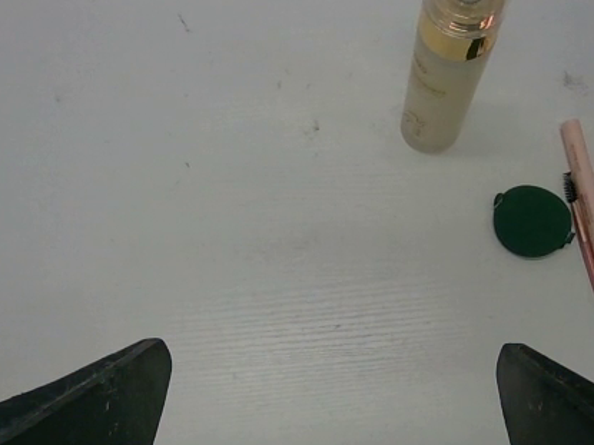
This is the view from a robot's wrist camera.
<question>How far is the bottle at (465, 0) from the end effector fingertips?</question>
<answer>7.7 inches in a straight line.</answer>
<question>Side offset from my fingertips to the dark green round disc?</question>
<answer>Estimate: 5.0 inches right.</answer>
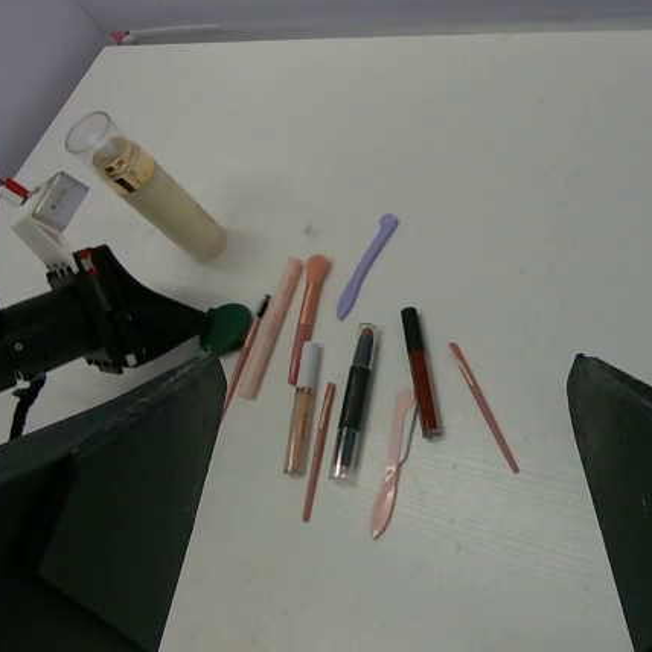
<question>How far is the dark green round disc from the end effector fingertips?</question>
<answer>15.8 inches in a straight line.</answer>
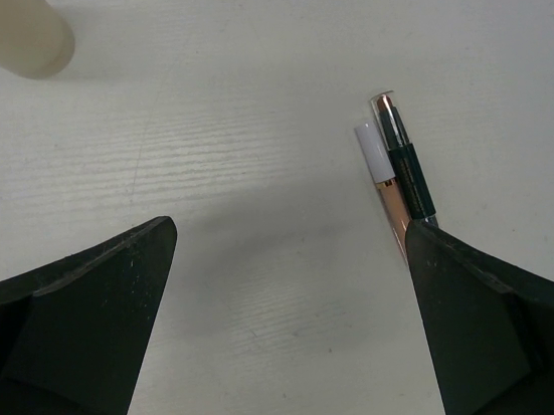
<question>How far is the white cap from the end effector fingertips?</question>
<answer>4.9 inches in a straight line.</answer>
